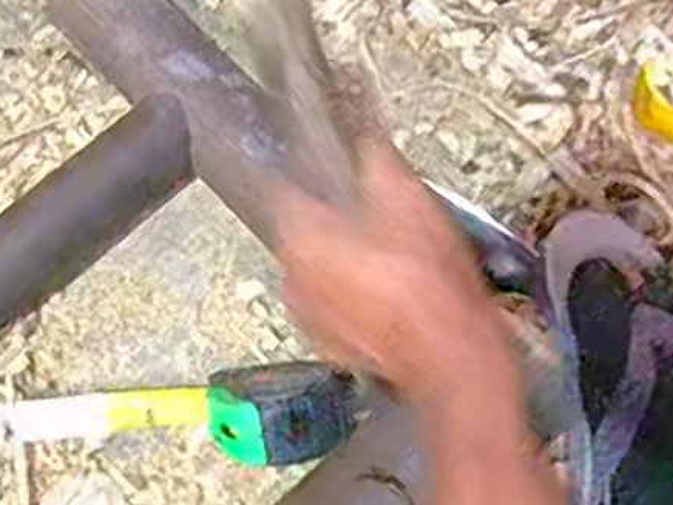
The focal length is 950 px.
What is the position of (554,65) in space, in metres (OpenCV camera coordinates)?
(0.148, -0.127, 0.657)

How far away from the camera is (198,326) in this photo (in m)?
0.609

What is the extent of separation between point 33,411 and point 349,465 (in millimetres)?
201

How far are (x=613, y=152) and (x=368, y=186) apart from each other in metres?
0.278

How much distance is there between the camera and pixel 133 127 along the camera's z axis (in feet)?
1.881

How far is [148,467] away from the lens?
1.910 ft

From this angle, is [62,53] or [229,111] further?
[62,53]

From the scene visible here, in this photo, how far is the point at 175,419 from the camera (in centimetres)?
57.7

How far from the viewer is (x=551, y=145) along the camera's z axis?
2.112ft

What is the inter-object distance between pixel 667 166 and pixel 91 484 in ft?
1.378

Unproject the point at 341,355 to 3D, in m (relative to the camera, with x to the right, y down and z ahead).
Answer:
(0.002, 0.047, 0.431)

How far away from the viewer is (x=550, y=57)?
2.162 feet

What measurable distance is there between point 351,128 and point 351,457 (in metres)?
0.192

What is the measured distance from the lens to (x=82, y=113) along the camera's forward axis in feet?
2.089

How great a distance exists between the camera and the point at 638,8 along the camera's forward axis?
2.193 feet

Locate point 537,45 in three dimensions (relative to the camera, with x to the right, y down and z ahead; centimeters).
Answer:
(13.7, -14.2, 66.1)

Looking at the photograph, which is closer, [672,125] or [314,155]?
[314,155]

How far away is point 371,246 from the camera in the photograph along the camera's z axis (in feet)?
1.351

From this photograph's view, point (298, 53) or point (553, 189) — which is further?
point (553, 189)

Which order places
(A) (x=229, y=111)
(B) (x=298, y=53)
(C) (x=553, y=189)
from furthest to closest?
(C) (x=553, y=189) → (A) (x=229, y=111) → (B) (x=298, y=53)

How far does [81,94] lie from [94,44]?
0.178 ft

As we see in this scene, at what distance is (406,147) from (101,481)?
0.294 m

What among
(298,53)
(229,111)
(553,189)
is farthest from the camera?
(553,189)
